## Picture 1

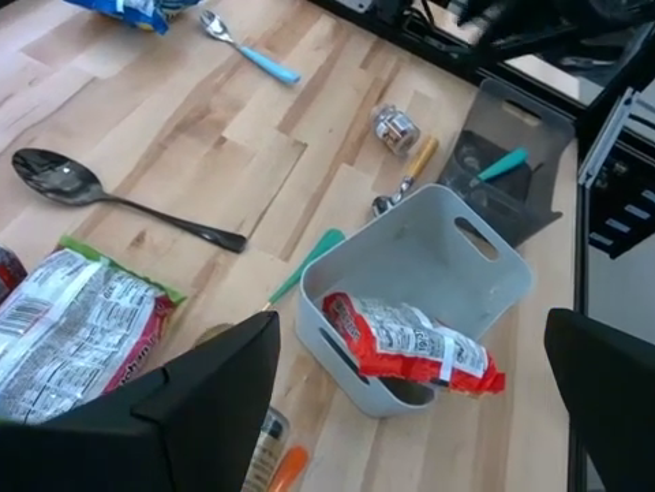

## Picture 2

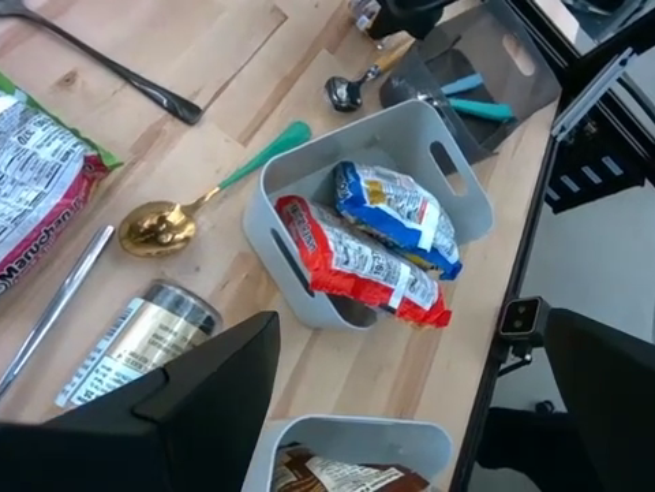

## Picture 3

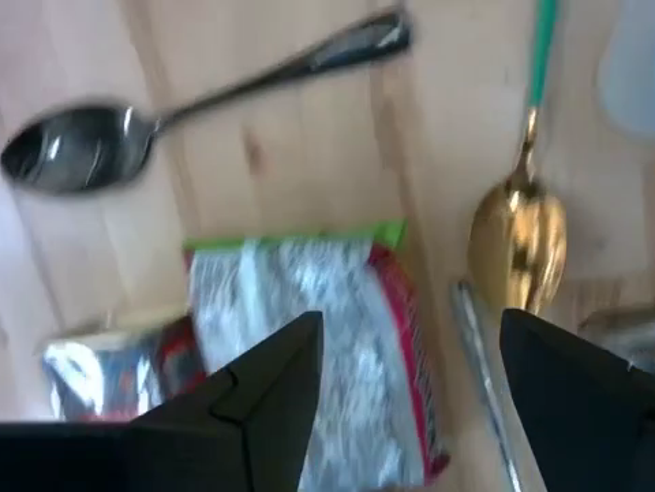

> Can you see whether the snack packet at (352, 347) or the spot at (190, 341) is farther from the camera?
spot at (190, 341)
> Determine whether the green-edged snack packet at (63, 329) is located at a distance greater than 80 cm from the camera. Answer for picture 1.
No.
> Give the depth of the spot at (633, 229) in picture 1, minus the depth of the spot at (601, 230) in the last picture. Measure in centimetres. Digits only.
55.2
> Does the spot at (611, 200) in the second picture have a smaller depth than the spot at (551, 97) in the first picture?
No.
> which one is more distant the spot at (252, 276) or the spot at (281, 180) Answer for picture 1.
spot at (281, 180)
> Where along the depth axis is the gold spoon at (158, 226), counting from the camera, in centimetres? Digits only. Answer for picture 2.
32.1
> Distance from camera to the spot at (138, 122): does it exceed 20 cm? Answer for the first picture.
Yes.
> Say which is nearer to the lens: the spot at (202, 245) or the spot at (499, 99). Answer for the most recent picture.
spot at (499, 99)
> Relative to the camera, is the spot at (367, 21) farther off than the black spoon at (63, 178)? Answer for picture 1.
Yes.
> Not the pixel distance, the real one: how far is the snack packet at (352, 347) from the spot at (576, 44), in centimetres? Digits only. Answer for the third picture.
15.8
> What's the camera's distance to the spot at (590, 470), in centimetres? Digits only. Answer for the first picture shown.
38.7
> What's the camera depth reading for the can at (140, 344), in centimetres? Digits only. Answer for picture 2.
26.9
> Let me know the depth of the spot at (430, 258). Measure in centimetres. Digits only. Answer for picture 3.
20.6
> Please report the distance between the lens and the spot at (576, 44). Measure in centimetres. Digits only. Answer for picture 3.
17.4
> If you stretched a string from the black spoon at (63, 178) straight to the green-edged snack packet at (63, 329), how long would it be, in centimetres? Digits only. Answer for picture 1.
14.5
